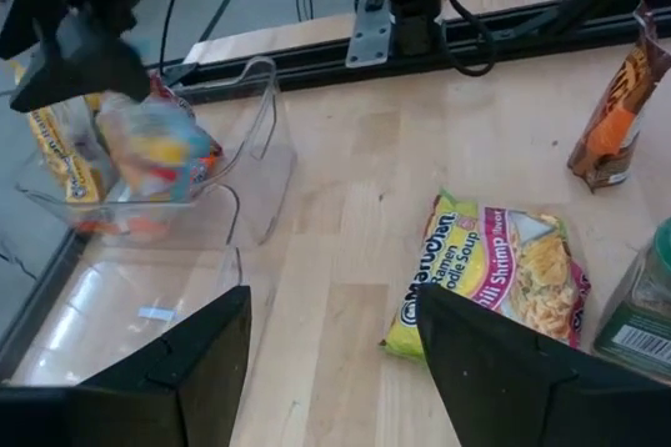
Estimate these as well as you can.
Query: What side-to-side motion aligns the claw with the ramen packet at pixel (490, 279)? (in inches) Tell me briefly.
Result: 4.7 inches to the right, more or less.
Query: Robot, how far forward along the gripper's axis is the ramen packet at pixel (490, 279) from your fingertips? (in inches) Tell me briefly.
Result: The ramen packet at pixel (490, 279) is 5.6 inches ahead.
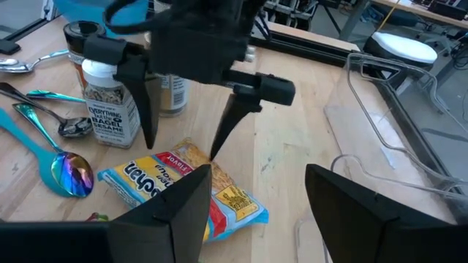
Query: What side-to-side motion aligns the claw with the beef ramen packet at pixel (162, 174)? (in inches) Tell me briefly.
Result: 3.3 inches to the left, more or less.
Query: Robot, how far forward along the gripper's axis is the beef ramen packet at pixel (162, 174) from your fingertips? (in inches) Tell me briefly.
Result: The beef ramen packet at pixel (162, 174) is 4.4 inches ahead.
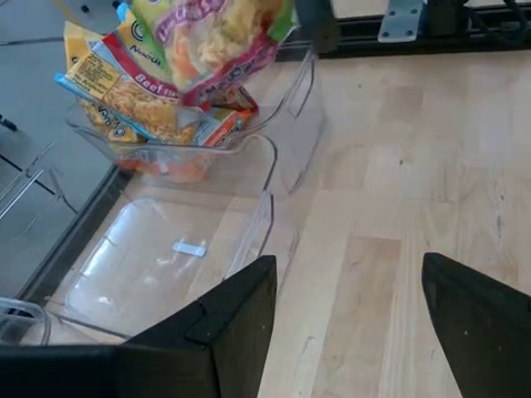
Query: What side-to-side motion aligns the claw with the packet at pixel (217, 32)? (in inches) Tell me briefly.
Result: 3.7 inches to the left, more or less.
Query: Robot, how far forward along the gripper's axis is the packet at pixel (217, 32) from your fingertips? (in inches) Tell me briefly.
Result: The packet at pixel (217, 32) is 9.3 inches ahead.
